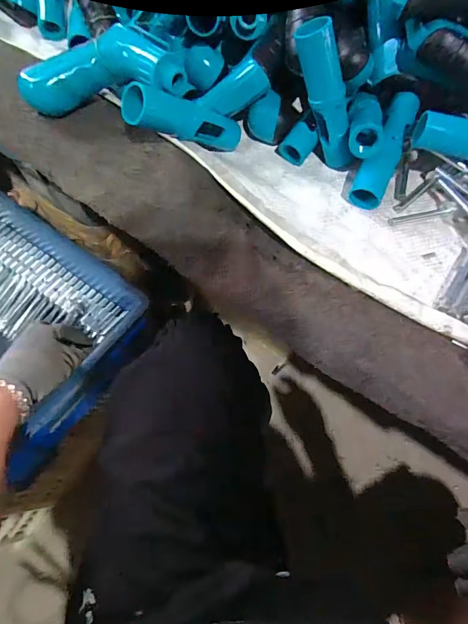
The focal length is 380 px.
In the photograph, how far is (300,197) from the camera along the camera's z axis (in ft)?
1.212

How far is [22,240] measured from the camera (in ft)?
1.992

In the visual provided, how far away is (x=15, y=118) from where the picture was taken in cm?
34.3

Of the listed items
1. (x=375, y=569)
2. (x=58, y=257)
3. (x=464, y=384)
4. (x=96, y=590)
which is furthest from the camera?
(x=375, y=569)

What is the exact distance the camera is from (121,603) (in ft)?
1.042

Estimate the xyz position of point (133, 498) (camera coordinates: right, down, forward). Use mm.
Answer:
(-93, 173, 356)

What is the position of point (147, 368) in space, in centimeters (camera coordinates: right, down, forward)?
(-9.0, 5.8, 39.7)

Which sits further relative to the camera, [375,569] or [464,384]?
[375,569]

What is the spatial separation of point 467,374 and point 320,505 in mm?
605

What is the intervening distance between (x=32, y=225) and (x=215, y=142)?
1.287 ft

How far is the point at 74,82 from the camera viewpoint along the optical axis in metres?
0.327

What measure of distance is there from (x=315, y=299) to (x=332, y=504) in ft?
2.101

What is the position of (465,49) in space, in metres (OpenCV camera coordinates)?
(0.195, -0.221, 0.323)

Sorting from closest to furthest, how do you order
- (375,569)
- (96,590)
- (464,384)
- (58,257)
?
(464,384)
(96,590)
(58,257)
(375,569)

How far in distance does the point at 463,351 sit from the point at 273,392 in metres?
0.596

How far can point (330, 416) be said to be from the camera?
839 mm

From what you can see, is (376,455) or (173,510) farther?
(376,455)

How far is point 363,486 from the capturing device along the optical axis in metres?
0.804

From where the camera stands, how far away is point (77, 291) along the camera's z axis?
1.902ft

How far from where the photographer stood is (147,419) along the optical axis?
1.257 feet

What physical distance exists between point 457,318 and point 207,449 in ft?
0.826

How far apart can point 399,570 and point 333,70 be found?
2.765 feet

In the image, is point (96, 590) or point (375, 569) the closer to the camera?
point (96, 590)
